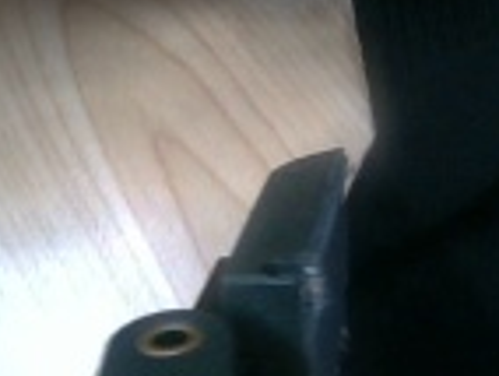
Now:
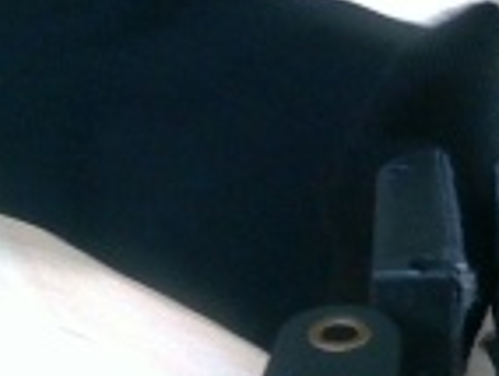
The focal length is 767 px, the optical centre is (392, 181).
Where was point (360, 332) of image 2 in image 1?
on the gripper
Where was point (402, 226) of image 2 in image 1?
on the gripper
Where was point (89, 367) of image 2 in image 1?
out of view
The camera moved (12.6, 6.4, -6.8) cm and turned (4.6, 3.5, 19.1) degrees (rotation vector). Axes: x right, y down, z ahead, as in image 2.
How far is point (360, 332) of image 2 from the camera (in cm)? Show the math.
In image 1: it moves with the camera, so can't triangulate
Estimated depth ≈ 7.4 cm
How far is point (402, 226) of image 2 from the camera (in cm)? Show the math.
In image 1: it moves with the camera, so can't triangulate
Estimated depth ≈ 8.7 cm
